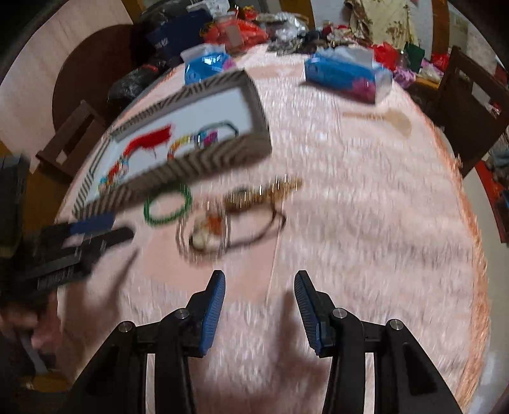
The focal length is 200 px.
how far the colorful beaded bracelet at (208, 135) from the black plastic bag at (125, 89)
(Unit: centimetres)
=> 80.8
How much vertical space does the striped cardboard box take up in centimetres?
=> 3.0
